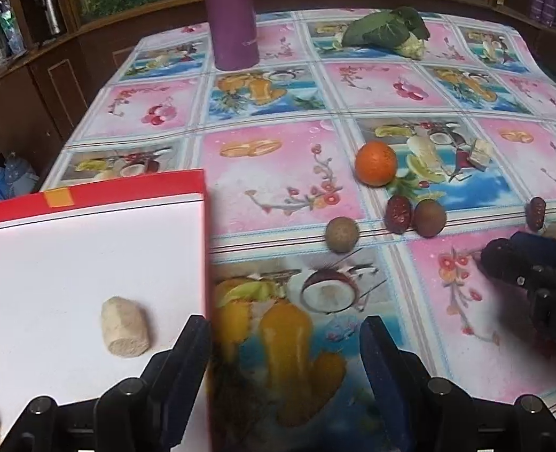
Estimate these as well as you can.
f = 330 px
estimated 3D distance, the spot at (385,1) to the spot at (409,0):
4.0 in
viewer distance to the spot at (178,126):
12.8 in
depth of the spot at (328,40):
18.3 in
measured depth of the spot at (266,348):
6.8 in
